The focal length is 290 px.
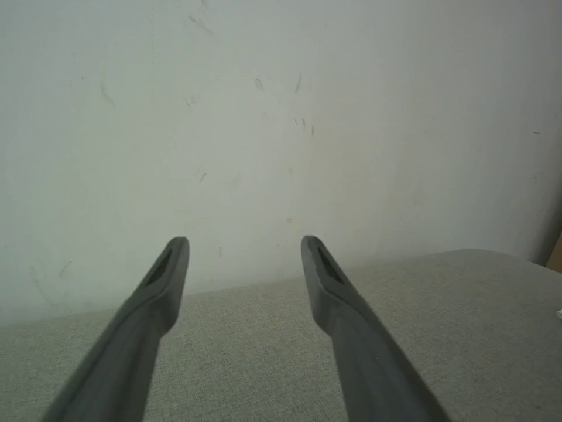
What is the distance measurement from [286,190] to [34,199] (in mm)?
358

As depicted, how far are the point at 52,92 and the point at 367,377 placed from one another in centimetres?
41.9

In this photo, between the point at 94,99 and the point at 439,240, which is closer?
the point at 94,99

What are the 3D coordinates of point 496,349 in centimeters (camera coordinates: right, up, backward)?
(20.2, -13.0, -28.5)

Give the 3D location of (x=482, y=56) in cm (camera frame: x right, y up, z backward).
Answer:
(39.8, 30.6, -58.5)

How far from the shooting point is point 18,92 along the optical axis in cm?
29.7

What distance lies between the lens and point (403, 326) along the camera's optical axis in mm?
310

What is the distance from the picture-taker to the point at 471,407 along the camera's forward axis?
0.220 m

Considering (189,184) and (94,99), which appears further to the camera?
(189,184)

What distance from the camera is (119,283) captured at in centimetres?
42.0

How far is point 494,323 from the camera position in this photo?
326 mm

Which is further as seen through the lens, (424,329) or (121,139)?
(121,139)

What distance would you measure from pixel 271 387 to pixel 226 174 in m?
0.298

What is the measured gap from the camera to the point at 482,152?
26.81 inches

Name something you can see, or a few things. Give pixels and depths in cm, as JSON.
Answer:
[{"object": "pale wall", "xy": [234, 117], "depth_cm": 41.6}]

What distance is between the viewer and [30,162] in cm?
32.4

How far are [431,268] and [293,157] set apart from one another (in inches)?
10.72

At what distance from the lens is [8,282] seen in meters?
0.353
